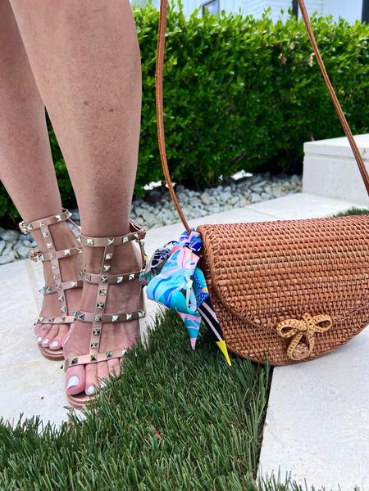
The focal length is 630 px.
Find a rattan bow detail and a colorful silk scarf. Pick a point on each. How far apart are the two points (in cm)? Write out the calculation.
Rattan bow detail: at (302, 334), depth ≈ 62.5 cm
Colorful silk scarf: at (184, 286), depth ≈ 57.8 cm
Difference in the image plane ≈ 12.9 cm
Depth difference = 62.5 − 57.8 = 4.7 cm
Total distance = √(difference in the image plane² + depth difference²) = √(12.9² + 4.7²) = 13.7 cm
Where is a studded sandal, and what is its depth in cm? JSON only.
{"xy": [100, 303], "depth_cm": 68.0}
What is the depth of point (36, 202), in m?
0.735
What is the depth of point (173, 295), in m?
0.580
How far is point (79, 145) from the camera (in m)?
0.602
